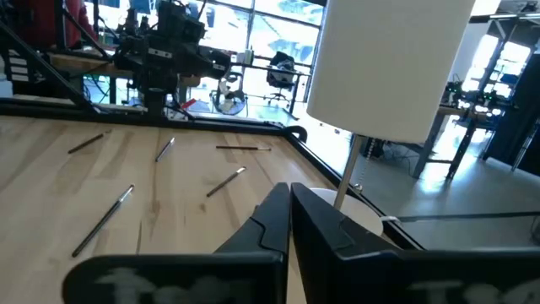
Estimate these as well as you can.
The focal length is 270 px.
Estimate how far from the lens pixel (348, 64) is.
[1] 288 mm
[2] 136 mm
[1]
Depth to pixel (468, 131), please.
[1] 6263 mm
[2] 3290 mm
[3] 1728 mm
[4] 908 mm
[2]
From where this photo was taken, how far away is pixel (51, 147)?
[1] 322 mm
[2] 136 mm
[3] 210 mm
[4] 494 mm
[4]
